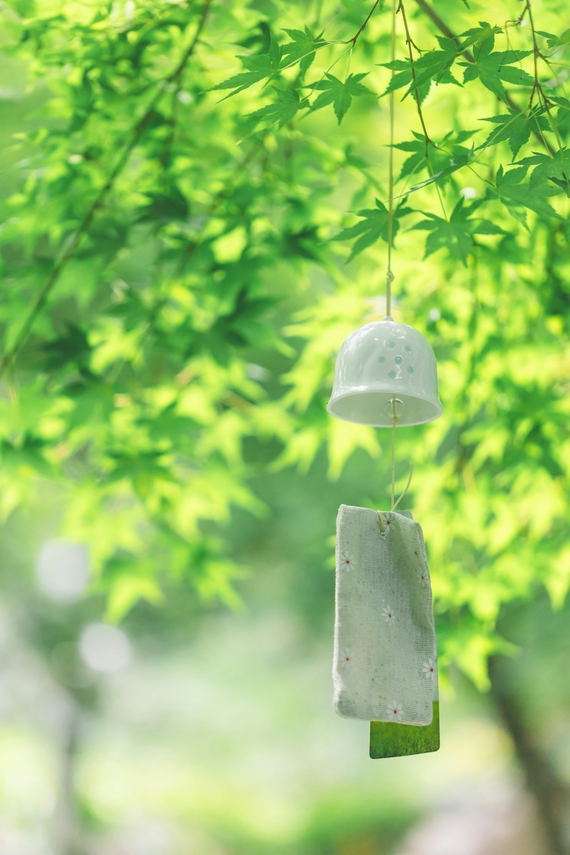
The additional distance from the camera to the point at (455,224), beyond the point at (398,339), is 0.089 metres.
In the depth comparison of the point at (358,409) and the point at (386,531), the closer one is the point at (386,531).
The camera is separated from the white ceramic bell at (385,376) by 0.491 metres.
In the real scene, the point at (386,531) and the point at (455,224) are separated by 0.231 metres, point to point.
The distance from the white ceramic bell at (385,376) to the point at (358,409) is 0.099 metres.
